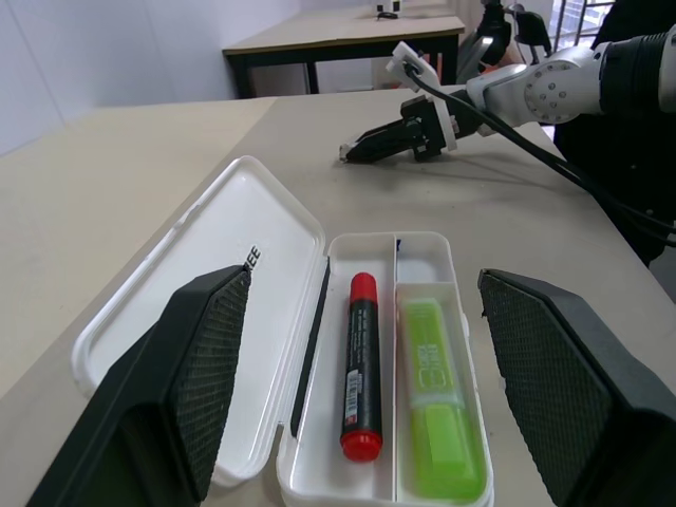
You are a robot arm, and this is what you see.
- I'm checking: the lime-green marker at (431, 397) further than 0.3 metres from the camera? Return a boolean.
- false
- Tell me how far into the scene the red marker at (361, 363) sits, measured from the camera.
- 0.219 metres
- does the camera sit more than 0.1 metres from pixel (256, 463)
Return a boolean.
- true
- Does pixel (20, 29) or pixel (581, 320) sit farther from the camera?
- pixel (20, 29)
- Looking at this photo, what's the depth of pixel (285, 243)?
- 0.286 metres
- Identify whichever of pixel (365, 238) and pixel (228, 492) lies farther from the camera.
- pixel (365, 238)
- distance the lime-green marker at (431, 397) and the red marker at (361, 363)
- 0.039 metres
